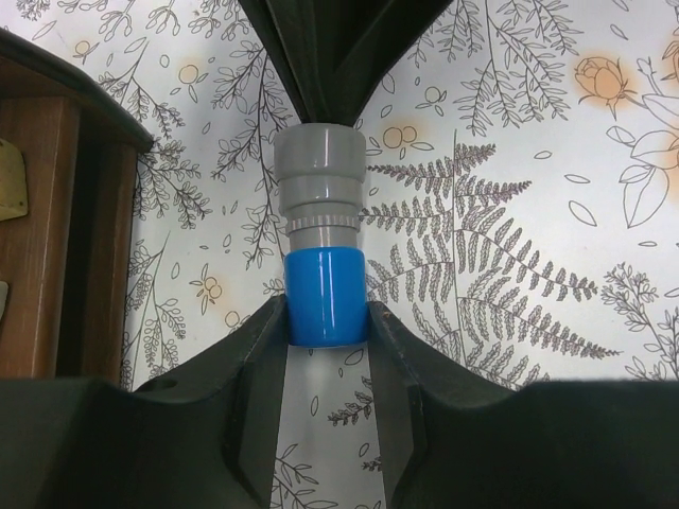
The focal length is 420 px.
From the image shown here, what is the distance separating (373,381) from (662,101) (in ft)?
0.499

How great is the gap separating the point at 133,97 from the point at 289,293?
0.118 metres

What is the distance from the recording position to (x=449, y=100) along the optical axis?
0.543 ft

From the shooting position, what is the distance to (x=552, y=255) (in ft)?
0.495

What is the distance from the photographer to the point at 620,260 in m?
0.148

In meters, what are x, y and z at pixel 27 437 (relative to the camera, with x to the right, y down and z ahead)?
(-0.023, 0.013, 0.030)

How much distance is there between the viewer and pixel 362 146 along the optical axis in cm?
14.4

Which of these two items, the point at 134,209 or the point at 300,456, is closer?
the point at 300,456

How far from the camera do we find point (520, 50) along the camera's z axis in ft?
0.546

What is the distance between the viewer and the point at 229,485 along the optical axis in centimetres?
7.1

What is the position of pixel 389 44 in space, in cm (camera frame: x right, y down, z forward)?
(1.8, -6.5, 12.6)

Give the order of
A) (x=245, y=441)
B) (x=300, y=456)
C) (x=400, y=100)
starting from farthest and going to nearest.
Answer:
(x=400, y=100), (x=300, y=456), (x=245, y=441)

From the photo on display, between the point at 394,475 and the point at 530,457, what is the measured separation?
62 mm

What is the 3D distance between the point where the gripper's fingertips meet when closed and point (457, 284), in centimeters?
4.9

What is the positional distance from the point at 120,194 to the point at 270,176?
5.9 centimetres

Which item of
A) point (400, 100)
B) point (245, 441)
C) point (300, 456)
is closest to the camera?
point (245, 441)

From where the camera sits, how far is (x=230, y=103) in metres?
0.175

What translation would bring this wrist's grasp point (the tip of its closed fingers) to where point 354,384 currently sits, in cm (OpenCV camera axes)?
(1.0, 2.7, 0.1)

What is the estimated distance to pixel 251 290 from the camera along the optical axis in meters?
0.160

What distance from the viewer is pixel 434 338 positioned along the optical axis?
150 mm

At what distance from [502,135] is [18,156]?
166mm

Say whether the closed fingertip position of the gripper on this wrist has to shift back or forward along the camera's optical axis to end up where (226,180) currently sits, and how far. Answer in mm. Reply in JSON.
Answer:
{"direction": "forward", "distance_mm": 20}

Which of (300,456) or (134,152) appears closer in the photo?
(300,456)

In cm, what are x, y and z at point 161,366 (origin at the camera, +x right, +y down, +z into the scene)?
(-6.5, 4.1, 15.8)

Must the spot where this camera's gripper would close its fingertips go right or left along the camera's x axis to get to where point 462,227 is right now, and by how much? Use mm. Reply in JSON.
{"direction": "right", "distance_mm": 50}

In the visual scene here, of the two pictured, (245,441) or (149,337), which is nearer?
(245,441)

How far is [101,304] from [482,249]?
0.144 metres
